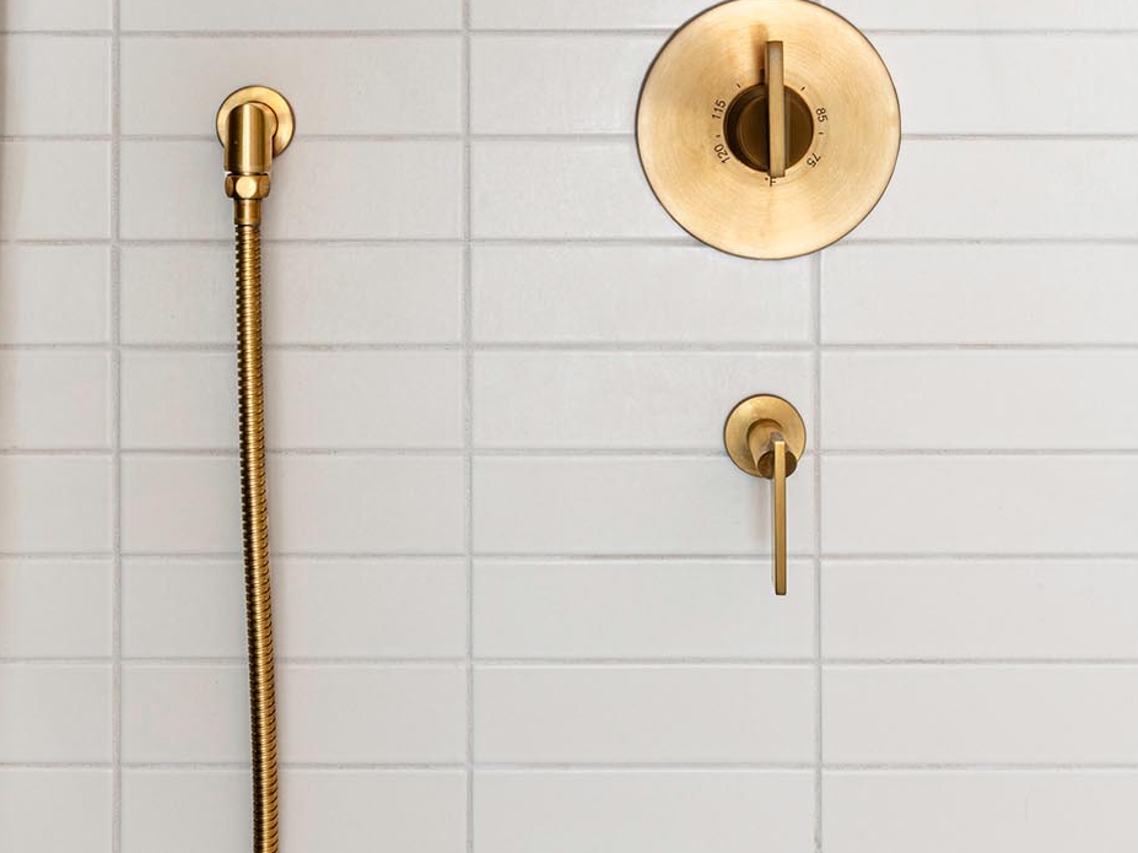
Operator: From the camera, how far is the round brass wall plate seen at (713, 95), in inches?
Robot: 56.2
